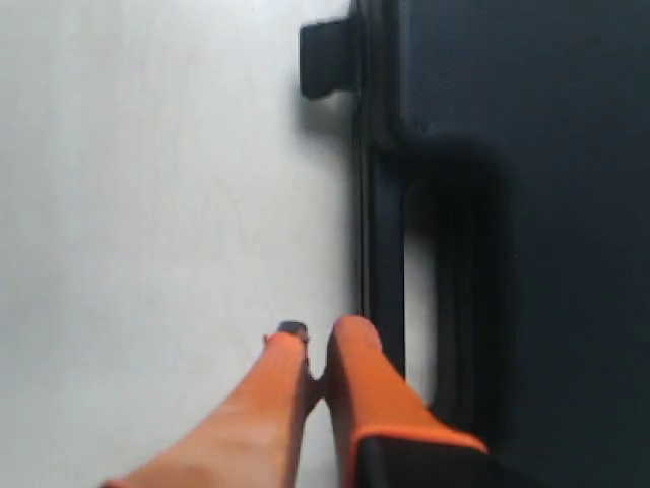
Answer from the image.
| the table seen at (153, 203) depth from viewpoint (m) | 0.204 |
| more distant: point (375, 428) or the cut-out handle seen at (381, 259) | cut-out handle seen at (381, 259) |
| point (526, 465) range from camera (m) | 0.168 |
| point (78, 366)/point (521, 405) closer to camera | point (521, 405) |
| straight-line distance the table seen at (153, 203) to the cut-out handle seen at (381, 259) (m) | 0.096 |
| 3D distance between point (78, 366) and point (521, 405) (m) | 0.165 |
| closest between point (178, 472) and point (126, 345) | point (178, 472) |
